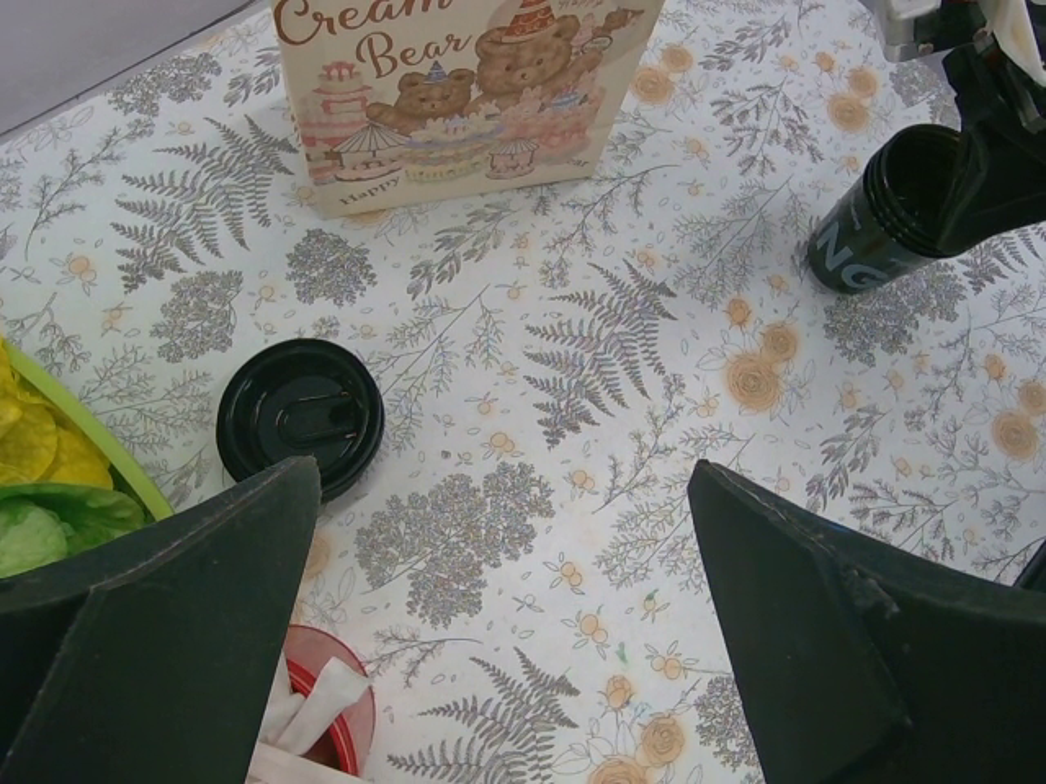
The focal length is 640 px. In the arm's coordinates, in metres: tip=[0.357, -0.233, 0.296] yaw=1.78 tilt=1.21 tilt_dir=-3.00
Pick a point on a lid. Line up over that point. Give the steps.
Lid: pixel (303, 399)
Spot straight below the gripper: (435, 562)
Error right in the picture ≈ -0.086 m
Error up in the picture ≈ 0.088 m
Picture right, in the arm's axes = (cos(yaw), sin(yaw)) = (cos(1.78), sin(1.78)) = (-0.208, 0.978)
Picture up, in the arm's axes = (-sin(yaw), cos(yaw)) = (-0.978, -0.208)
Move = error right × picture right + error up × picture up = -0.086 × (-0.208, 0.978) + 0.088 × (-0.978, -0.208) = (-0.068, -0.102) m
New position = tip + move = (0.357, -0.233) + (-0.068, -0.102) = (0.289, -0.335) m
Length of the move = √((-0.068)² + (-0.102)²) = 0.123 m
Already lined up (within 0.02 m)? 0.123 ≥ 0.02, so no
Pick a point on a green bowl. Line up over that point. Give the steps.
Green bowl: pixel (121, 469)
Spot straight below the gripper: (435, 562)
Error right in the picture ≈ -0.162 m
Error up in the picture ≈ 0.034 m
Picture right, in the arm's axes = (cos(yaw), sin(yaw)) = (cos(1.78), sin(1.78)) = (-0.208, 0.978)
Picture up, in the arm's axes = (-sin(yaw), cos(yaw)) = (-0.978, -0.208)
Move = error right × picture right + error up × picture up = -0.162 × (-0.208, 0.978) + 0.034 × (-0.978, -0.208) = (0.000, -0.166) m
New position = tip + move = (0.357, -0.233) + (0.000, -0.166) = (0.357, -0.399) m
Length of the move = √(0.000² + (-0.166)²) = 0.166 m
Already lined up (within 0.02 m)? 0.166 ≥ 0.02, so no
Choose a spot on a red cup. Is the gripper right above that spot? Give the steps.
Red cup: pixel (344, 750)
Spot straight below the gripper: (435, 562)
Error right in the picture ≈ -0.040 m
Error up in the picture ≈ -0.081 m
Picture right, in the arm's axes = (cos(yaw), sin(yaw)) = (cos(1.78), sin(1.78)) = (-0.208, 0.978)
Picture up, in the arm's axes = (-sin(yaw), cos(yaw)) = (-0.978, -0.208)
Move = error right × picture right + error up × picture up = -0.040 × (-0.208, 0.978) + (-0.081) × (-0.978, -0.208) = (0.088, -0.022) m
New position = tip + move = (0.357, -0.233) + (0.088, -0.022) = (0.445, -0.255) m
Length of the move = √(0.088² + (-0.022)²) = 0.091 m
Lined up (within 0.02 m)? 0.091 ≥ 0.02, so no
